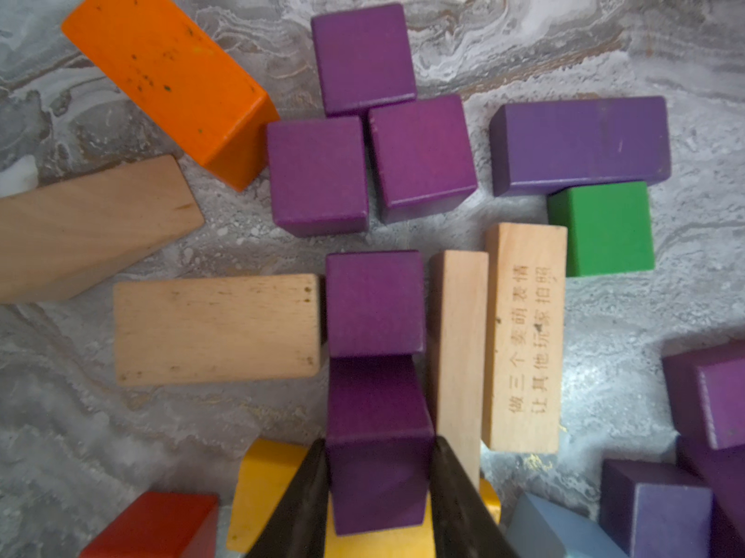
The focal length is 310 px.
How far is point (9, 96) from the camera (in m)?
0.12
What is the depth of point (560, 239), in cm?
11.2
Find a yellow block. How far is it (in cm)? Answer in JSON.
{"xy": [270, 463], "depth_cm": 10.6}
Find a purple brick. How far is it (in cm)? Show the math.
Location: (558, 144)
Opposite edges: (491, 151), (668, 140)
Size in the image = √((668 - 491)² + (151 - 140)²) = 177 px
Real size ≈ 6.3 cm
Distance from the camera = focal length × real size / size in the image = 310 × 6.3 / 177 = 11.0 cm
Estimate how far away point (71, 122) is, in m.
0.12
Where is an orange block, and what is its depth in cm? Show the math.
Location: (139, 39)
Opposite edges: (146, 113), (214, 42)
Size in the image = √((214 - 146)² + (113 - 42)²) = 98 px
Real size ≈ 2.9 cm
Distance from the camera = focal length × real size / size in the image = 310 × 2.9 / 98 = 9.2 cm
